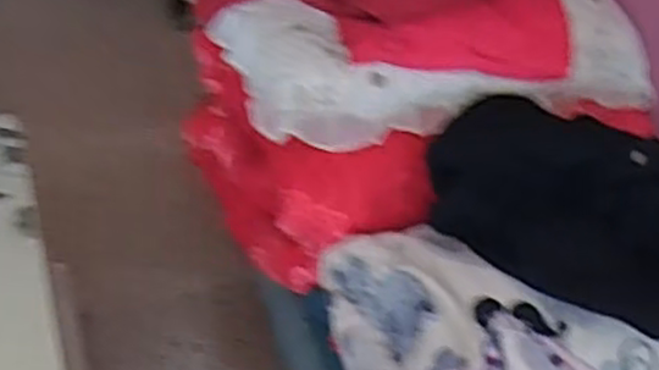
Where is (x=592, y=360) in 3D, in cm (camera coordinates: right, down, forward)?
(30.6, 20.4, 96.3)

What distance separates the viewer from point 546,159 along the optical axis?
1.07 m

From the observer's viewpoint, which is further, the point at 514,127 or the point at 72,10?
the point at 72,10

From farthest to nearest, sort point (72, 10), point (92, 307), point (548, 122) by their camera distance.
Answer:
point (72, 10), point (92, 307), point (548, 122)

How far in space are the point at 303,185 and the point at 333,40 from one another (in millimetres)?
222

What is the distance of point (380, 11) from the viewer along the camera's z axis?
4.004 ft

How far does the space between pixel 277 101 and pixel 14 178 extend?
43.1cm

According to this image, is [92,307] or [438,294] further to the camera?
[92,307]

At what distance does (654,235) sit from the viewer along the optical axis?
39.74 inches

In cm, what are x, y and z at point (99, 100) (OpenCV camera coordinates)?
(-59.0, -21.5, 237.5)

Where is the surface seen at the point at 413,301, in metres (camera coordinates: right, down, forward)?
(0.102, 0.141, 1.035)

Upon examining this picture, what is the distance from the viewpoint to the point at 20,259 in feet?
4.02

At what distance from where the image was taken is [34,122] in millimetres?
2236

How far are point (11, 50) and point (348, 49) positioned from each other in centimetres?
139.2

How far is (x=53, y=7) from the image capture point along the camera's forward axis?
249.1cm

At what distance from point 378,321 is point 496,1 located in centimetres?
52.1

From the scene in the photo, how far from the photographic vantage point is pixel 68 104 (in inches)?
91.84

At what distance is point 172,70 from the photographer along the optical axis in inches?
99.53

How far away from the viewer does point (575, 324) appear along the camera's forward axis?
3.237ft

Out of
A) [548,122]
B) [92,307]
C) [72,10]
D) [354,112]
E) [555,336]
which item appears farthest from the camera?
[72,10]

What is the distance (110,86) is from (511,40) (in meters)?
1.43

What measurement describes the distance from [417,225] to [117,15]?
1.68 meters
